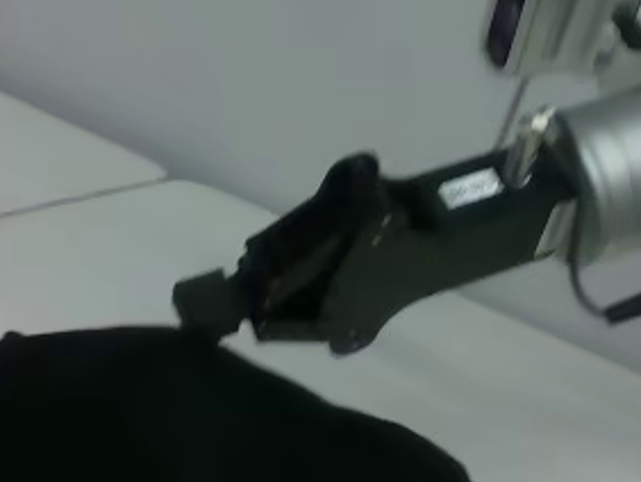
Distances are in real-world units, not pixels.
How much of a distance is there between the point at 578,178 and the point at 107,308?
0.794 feet

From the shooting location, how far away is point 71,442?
0.463 meters

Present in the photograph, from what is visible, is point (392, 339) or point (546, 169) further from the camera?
point (392, 339)

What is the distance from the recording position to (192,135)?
0.906m

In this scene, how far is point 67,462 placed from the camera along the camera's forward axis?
45.2cm

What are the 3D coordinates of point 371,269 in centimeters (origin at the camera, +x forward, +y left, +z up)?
(51.9, -1.9, -1.1)

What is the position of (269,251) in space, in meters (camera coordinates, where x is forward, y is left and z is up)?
(0.525, 0.019, -0.004)

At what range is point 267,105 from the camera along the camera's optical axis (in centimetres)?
88.5

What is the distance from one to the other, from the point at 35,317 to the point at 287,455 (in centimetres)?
15.3

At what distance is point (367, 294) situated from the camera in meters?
0.530

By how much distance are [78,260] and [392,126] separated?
251mm

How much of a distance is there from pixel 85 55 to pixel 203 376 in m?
0.436

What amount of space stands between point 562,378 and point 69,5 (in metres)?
0.406

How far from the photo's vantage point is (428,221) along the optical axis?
50.9 centimetres

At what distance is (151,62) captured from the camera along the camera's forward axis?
90.5cm

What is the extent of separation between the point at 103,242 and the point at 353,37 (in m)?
0.227

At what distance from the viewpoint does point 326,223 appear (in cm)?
51.1

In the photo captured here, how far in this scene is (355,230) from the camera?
503mm

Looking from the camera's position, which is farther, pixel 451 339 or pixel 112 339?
pixel 451 339

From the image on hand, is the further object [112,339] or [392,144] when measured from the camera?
[392,144]

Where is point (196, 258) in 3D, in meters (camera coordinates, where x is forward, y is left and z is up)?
(0.757, 0.068, -0.009)
